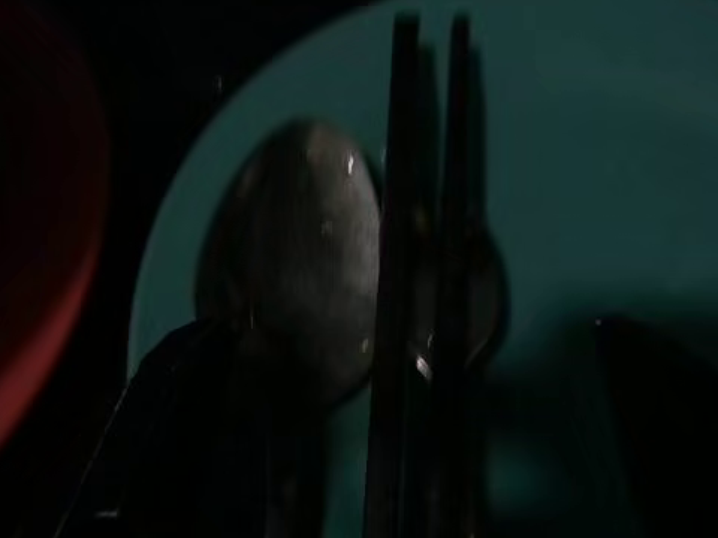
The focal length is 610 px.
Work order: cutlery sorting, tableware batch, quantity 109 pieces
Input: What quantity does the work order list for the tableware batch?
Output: 109 pieces
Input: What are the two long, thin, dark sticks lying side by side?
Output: A pair of chopsticks
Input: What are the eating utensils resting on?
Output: The utensils are resting on a teal plate.
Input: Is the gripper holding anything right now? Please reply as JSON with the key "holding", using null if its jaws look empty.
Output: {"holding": null}
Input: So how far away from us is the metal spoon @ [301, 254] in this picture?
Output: 13.6 cm
